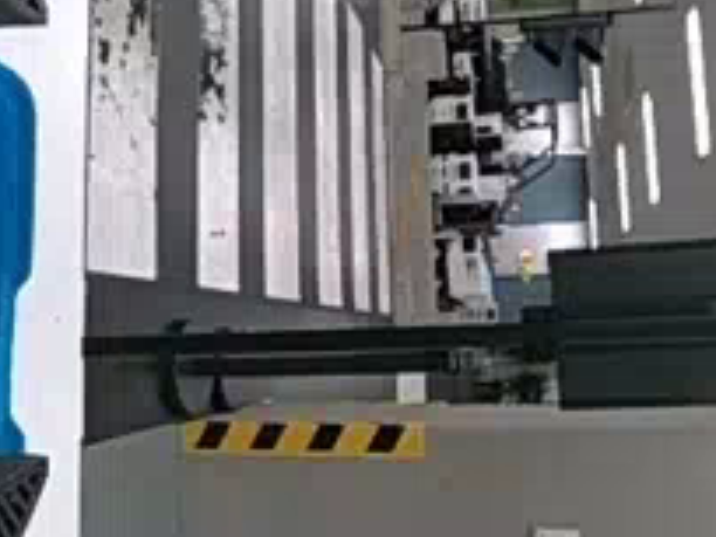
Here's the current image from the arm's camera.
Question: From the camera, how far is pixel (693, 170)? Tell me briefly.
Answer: Pixel (693, 170) sits 6.81 meters from the camera.

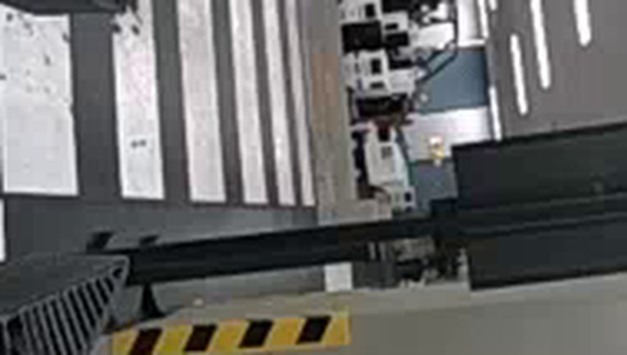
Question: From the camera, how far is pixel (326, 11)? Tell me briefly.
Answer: Pixel (326, 11) sits 7.44 meters from the camera.

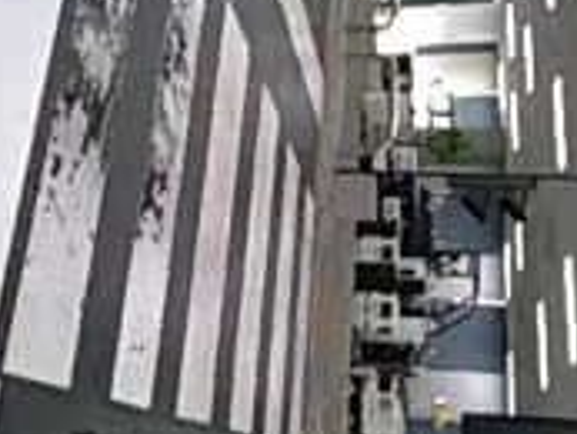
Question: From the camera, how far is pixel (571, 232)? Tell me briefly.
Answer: Pixel (571, 232) sits 8.48 meters from the camera.

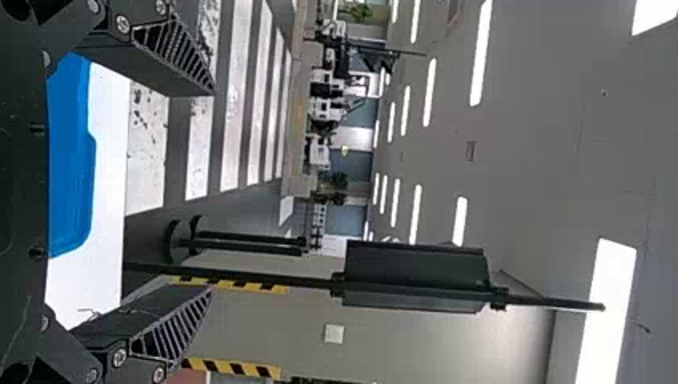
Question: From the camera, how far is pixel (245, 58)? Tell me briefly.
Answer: Pixel (245, 58) sits 3.55 meters from the camera.

